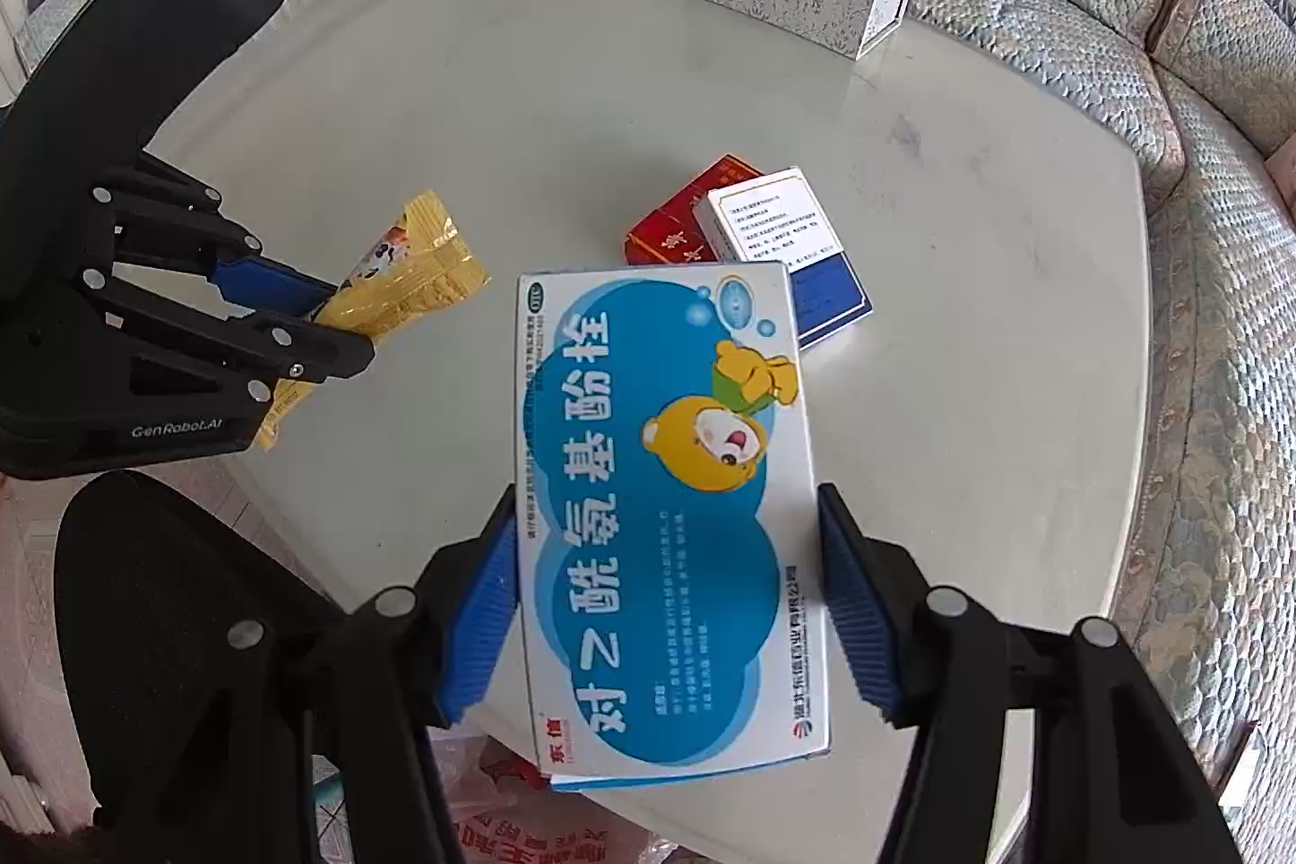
Can I get the width of the blue medicine box at (x=665, y=512)?
a: 10.4 cm b: 18.3 cm c: 5.9 cm d: 3.3 cm

c

What's the range from the camera to the glossy round table at (x=988, y=341)?
a: 51.8 cm b: 28.6 cm

b

